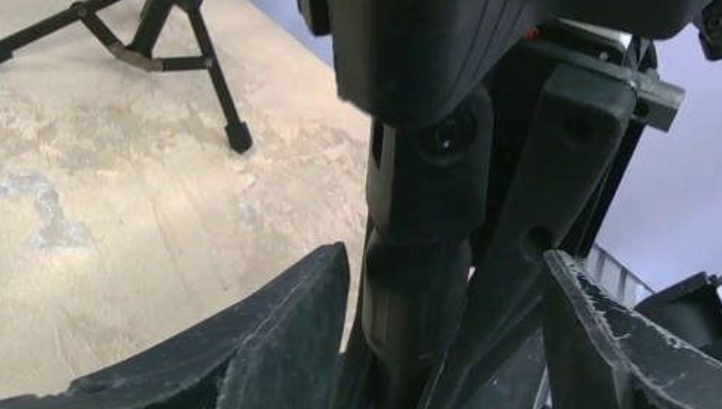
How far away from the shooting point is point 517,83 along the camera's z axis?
0.155m

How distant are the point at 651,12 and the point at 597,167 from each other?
0.056 meters

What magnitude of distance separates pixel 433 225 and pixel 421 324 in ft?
0.109

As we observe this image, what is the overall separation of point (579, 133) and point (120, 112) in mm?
372

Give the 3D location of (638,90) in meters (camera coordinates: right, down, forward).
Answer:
(0.067, -0.027, 0.145)

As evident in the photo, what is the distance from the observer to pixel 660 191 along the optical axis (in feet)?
1.970

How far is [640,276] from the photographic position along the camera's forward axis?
2.112 ft

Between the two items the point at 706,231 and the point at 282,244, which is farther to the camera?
the point at 706,231

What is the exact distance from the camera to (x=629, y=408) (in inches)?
2.54

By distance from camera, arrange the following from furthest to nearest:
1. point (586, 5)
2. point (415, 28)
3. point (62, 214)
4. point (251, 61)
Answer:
point (251, 61) > point (62, 214) > point (586, 5) > point (415, 28)

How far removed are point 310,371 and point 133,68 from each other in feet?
1.401

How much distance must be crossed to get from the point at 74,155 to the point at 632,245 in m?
0.509

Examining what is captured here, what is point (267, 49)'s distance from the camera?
2.033 feet

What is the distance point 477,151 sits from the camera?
11.5 cm

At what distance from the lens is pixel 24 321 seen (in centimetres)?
32.1

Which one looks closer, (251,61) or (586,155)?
(586,155)

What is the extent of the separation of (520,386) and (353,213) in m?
0.178

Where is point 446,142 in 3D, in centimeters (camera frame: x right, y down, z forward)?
(1.5, -1.1, 11.2)

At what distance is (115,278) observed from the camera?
0.359 metres

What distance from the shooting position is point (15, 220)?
13.99 inches

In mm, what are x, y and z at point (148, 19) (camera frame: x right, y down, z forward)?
(-141, -126, 453)

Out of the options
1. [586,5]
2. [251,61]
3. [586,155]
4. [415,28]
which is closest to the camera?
[415,28]

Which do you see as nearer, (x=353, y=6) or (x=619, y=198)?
(x=353, y=6)
